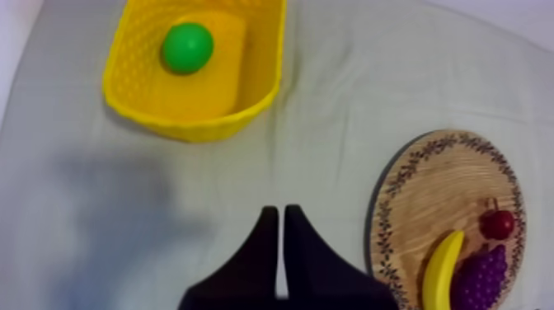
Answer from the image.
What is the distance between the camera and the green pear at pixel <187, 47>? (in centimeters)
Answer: 38cm.
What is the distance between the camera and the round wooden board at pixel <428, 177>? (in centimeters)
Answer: 44cm.
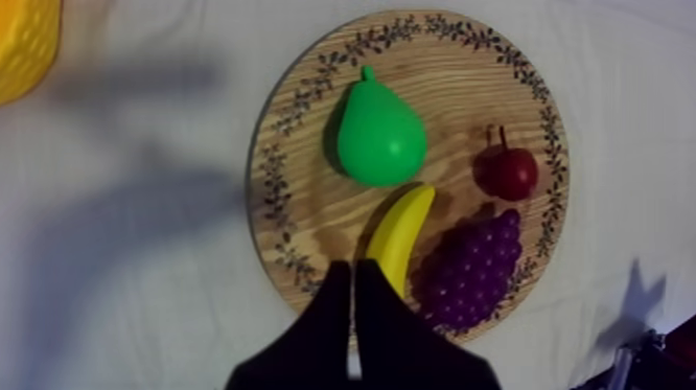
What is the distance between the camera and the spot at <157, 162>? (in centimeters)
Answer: 31cm.
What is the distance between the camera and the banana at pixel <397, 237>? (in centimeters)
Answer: 33cm.
